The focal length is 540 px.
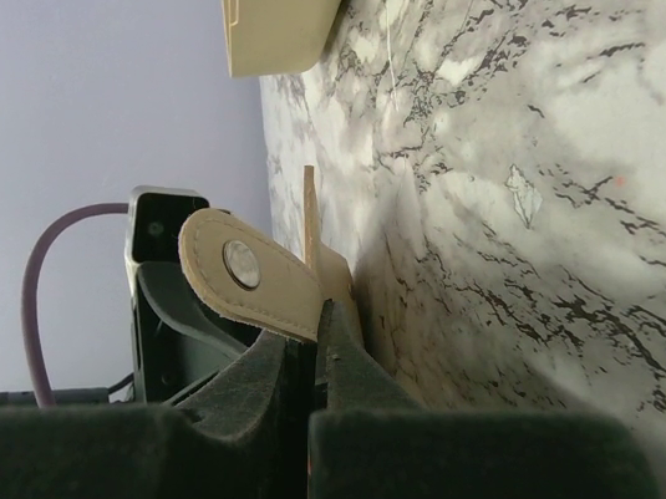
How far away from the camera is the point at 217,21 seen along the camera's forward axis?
0.685 meters

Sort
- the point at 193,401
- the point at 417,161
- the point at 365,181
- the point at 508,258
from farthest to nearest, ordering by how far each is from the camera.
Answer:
the point at 365,181
the point at 417,161
the point at 508,258
the point at 193,401

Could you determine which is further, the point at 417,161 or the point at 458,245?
the point at 417,161

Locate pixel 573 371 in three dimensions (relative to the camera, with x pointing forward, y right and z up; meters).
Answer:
(0.087, 0.039, -0.020)

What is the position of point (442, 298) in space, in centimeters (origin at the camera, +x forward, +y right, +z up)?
(14.0, 2.8, -1.3)

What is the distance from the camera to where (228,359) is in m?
0.215

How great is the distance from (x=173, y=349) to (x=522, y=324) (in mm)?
192

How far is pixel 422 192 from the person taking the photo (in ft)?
0.480

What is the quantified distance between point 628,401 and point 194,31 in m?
0.711

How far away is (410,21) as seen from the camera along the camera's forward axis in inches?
5.54

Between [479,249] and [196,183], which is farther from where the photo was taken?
[196,183]

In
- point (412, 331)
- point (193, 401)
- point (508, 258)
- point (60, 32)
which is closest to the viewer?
point (193, 401)

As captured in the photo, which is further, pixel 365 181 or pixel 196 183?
pixel 196 183

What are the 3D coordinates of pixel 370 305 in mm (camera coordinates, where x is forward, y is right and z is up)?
(219, 15, -23)

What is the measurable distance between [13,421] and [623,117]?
74 millimetres

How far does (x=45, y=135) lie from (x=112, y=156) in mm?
83

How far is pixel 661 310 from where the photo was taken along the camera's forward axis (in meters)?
0.067

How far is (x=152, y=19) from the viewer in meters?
0.669

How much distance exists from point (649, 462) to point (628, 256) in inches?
1.10

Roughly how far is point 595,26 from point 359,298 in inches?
6.92

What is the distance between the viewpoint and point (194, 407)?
76 millimetres

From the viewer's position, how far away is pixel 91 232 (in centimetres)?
72.2

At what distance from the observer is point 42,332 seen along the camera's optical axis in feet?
2.440
